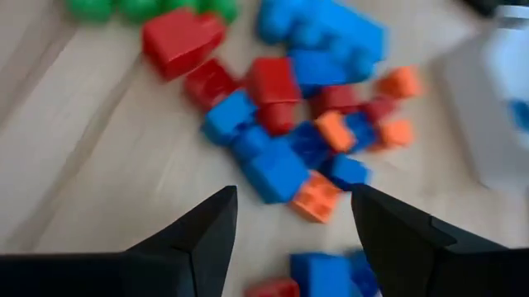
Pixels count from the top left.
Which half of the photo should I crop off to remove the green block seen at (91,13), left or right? left
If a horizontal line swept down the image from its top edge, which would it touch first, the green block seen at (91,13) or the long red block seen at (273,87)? the green block
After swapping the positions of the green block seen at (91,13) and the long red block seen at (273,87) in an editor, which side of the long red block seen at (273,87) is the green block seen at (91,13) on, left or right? right
